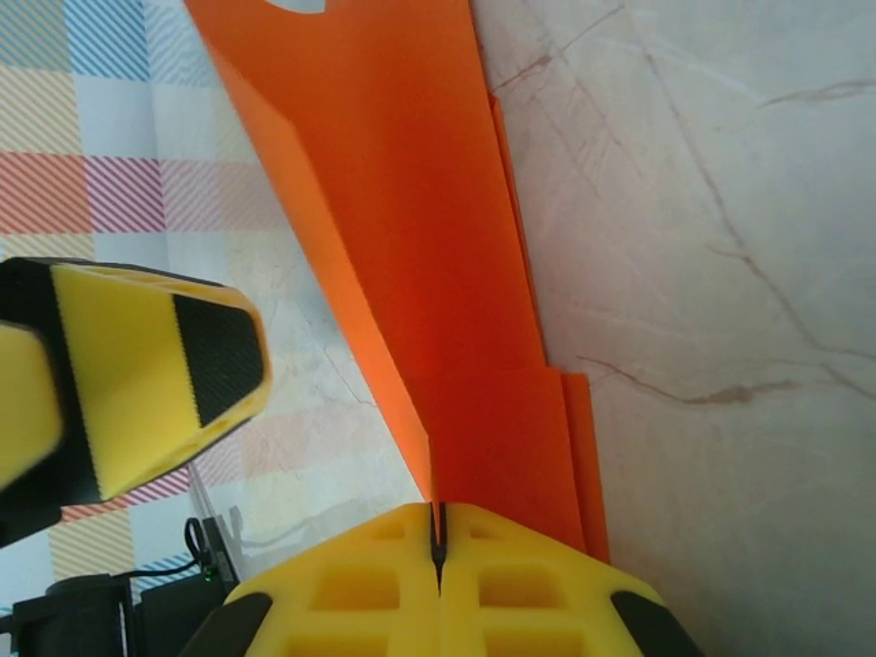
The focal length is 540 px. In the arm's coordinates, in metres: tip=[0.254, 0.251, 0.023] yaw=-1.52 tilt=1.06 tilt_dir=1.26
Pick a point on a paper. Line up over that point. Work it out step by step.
Paper: at (412, 247)
Where the gripper would land: (507, 511)
Gap right in the image: about -0.006 m
Gap up in the image: about 0.048 m
Image right, in the arm's axes = (cos(yaw), sin(yaw)) = (cos(-1.52), sin(-1.52)) = (0.051, -0.999)
Image up, in the arm's axes = (-sin(yaw), cos(yaw)) = (0.999, 0.051)
Move = gap right * image right + gap up * image up = -0.006 * (0.051, -0.999) + 0.048 * (0.999, 0.051) = (0.048, 0.008) m
New position = tip + move = (0.254, 0.251) + (0.048, 0.008) = (0.302, 0.259) m
Distance to move = sqrt(0.048^2 + 0.008^2) = 0.049 m
Lined up before the move (within 0.02 m)? 0.049 >= 0.02, so no
